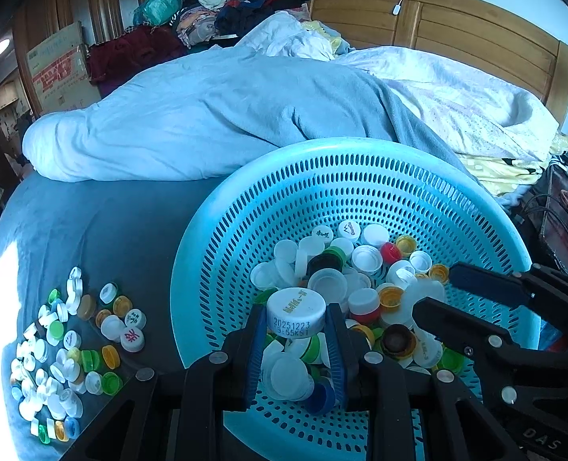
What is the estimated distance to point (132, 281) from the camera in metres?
0.304

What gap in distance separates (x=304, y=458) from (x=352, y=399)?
3.51 inches

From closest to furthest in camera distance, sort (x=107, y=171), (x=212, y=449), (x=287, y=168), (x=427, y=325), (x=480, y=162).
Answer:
(x=212, y=449) < (x=427, y=325) < (x=287, y=168) < (x=480, y=162) < (x=107, y=171)

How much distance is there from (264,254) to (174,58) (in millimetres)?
1512

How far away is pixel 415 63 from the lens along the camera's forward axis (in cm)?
53.5

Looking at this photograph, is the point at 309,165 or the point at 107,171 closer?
the point at 309,165

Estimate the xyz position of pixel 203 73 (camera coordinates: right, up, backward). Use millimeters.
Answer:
(-313, 615, -776)

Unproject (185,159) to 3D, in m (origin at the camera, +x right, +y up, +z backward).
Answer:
(-0.196, 0.145, -0.447)

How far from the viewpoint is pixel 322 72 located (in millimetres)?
480

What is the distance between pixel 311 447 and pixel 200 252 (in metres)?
0.182

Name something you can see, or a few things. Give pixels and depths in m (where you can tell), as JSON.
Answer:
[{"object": "printed date code", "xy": [292, 324], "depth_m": 0.104}, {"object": "wooden headboard", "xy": [471, 28]}, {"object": "light-blue perforated basket", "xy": [275, 167], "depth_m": 0.285}, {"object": "rumpled duvet", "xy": [212, 112], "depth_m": 0.501}]

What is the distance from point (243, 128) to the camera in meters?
0.436

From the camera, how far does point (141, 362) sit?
0.731 feet

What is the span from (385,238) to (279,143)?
0.233m

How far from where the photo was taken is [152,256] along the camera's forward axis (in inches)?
13.19

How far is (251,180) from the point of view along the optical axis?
0.270 m

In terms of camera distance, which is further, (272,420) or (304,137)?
(304,137)

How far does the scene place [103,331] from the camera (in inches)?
9.03
